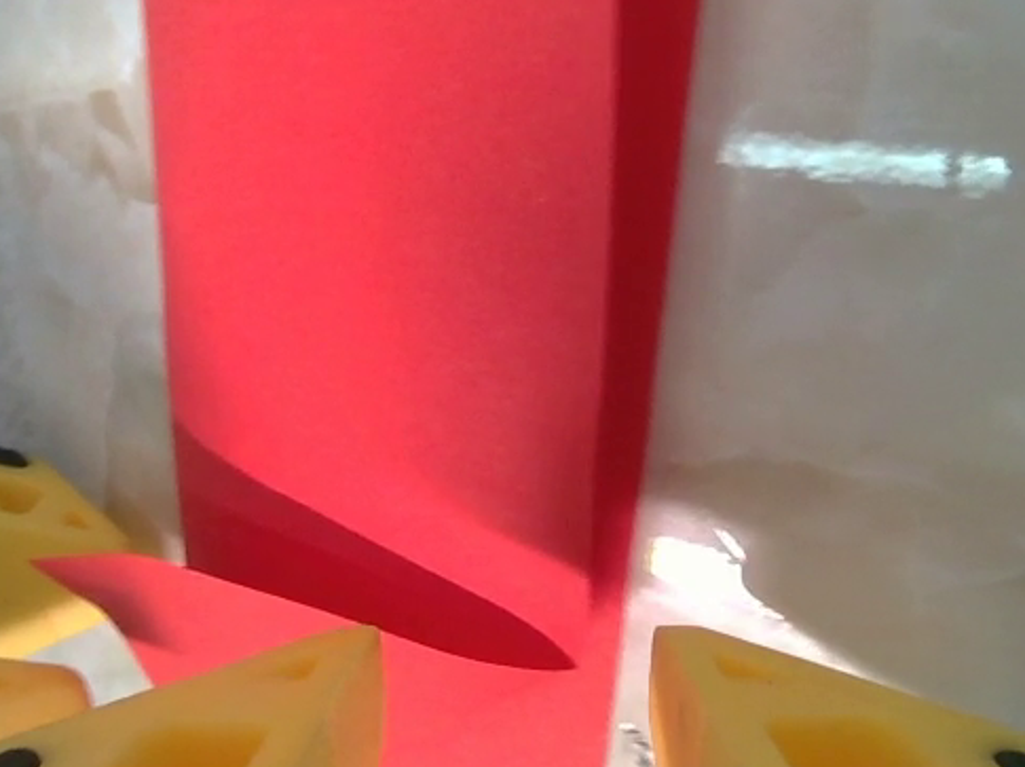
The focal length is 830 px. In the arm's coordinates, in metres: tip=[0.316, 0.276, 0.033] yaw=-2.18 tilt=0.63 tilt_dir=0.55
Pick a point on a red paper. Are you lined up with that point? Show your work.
Red paper: pixel (417, 178)
Going straight down, the gripper lands at: (607, 588)
Offset right in the image ≈ -0.026 m
Offset up in the image ≈ 0.054 m
Image right, in the arm's axes = (cos(yaw), sin(yaw)) = (cos(-2.18), sin(-2.18)) = (-0.572, -0.820)
Image up, in the arm's axes = (-sin(yaw), cos(yaw)) = (0.820, -0.572)
Move = offset right × image right + offset up × image up = -0.026 × (-0.572, -0.820) + 0.054 × (0.820, -0.572) = (0.059, -0.010) m
Target = tip + move = (0.316, 0.276) + (0.059, -0.010) = (0.375, 0.266) m
Length of the move = √(0.059² + (-0.010)²) = 0.060 m
Lined up (within 0.02 m)? 0.060 ≥ 0.02, so no
